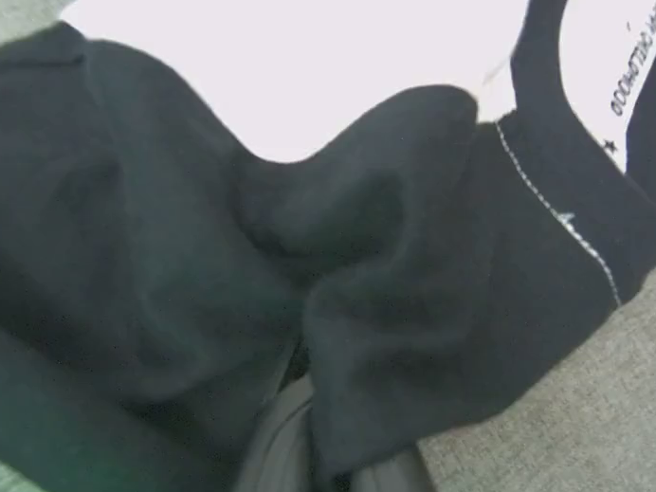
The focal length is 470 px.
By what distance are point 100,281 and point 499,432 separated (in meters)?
0.096

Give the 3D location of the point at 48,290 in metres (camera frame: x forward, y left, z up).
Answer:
(0.099, 0.058, -0.009)

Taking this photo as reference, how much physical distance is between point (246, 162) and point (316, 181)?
1.7 cm

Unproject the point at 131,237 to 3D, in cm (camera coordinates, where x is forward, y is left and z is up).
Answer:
(10.1, 4.2, 0.2)

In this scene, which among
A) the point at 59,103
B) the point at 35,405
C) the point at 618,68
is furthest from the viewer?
the point at 618,68

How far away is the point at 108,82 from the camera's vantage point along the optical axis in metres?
0.109

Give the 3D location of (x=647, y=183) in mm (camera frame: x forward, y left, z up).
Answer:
(124, -88, 17)

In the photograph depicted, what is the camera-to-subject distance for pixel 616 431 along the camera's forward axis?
0.113 metres

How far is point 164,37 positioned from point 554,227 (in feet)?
0.355

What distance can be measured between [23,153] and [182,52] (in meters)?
0.043

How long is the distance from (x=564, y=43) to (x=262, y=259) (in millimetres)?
108

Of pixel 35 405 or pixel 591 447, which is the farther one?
pixel 591 447

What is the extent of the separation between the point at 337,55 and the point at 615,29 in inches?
3.44

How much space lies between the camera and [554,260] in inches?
4.42

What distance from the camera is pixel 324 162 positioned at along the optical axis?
114 millimetres

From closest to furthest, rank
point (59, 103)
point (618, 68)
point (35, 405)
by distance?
point (35, 405), point (59, 103), point (618, 68)

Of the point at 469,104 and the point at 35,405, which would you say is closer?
the point at 35,405

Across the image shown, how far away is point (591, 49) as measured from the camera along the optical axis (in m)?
0.132

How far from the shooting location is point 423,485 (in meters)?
0.060

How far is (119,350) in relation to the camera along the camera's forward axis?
0.319ft

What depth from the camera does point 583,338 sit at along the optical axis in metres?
0.109

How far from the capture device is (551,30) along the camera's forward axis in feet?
0.428
